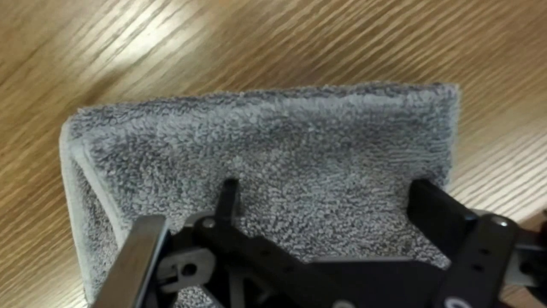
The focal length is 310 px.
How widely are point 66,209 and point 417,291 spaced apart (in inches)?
6.71

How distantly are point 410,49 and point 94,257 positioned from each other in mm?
185

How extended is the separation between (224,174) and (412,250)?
0.350 ft

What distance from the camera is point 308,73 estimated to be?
14.7cm

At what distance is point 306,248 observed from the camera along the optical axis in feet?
0.541

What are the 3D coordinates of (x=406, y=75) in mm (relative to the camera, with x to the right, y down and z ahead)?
(62, -38, 148)

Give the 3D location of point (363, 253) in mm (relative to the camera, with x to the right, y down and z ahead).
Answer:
(47, 52, 167)

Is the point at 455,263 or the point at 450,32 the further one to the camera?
the point at 450,32

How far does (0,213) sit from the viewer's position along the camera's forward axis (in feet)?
0.547

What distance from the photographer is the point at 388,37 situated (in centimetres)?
14.2

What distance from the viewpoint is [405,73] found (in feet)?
0.484

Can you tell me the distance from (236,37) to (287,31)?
23mm

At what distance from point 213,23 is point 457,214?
13.0cm

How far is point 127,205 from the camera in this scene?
0.152 meters

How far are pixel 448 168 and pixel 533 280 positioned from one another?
0.181 feet

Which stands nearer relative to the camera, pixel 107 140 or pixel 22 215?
pixel 107 140

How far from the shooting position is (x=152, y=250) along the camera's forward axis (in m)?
0.097

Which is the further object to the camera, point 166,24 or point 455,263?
point 166,24

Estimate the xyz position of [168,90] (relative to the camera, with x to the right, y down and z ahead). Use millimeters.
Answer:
(-51, -31, 149)

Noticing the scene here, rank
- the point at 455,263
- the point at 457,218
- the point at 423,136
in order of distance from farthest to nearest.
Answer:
the point at 423,136
the point at 457,218
the point at 455,263

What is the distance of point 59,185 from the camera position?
16.2 cm

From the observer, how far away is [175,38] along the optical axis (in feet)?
0.464

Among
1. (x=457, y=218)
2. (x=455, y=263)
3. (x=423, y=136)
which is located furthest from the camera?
(x=423, y=136)
